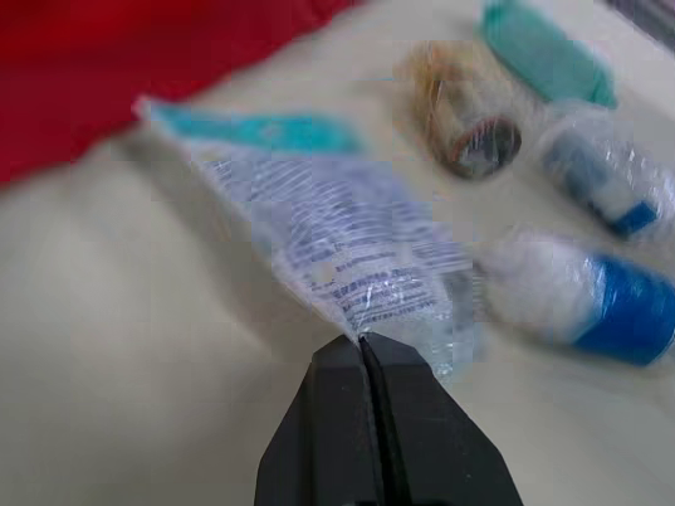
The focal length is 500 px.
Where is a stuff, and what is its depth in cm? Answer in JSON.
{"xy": [576, 296], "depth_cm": 15.4}
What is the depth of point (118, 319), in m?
0.110
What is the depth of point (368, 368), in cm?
7.9
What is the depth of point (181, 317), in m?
0.114
